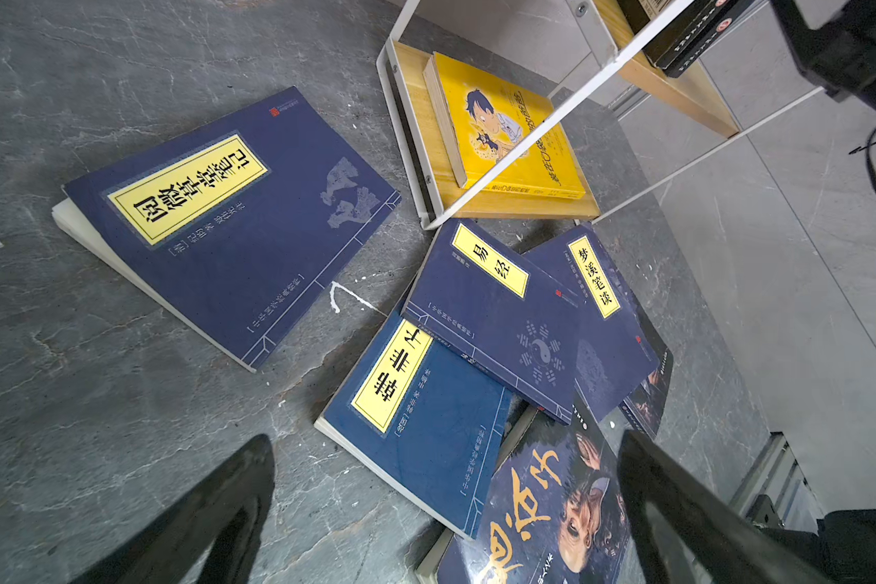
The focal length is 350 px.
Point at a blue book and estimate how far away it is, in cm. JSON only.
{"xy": [416, 411], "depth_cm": 25.0}
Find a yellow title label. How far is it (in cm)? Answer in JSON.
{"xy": [163, 201], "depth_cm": 20.3}
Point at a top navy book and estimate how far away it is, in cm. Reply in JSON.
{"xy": [235, 214], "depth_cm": 23.2}
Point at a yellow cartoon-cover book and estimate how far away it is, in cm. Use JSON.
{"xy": [488, 113], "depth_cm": 39.6}
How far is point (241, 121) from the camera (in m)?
0.256
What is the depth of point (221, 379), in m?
0.207
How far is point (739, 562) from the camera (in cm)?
5.2
